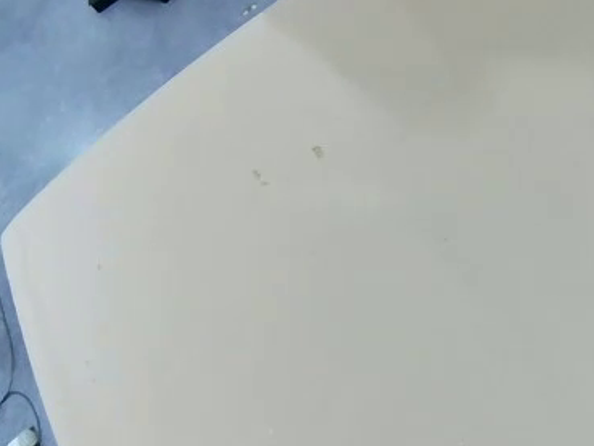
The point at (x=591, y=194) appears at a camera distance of 39 cm.
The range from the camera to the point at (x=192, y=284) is 51 cm.
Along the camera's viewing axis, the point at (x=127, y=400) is 50 cm out.
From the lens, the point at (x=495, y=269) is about 41 cm away.
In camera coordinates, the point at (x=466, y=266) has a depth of 42 cm.
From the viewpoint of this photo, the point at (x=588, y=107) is 42 cm away.
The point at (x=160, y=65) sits 188 cm from the camera.
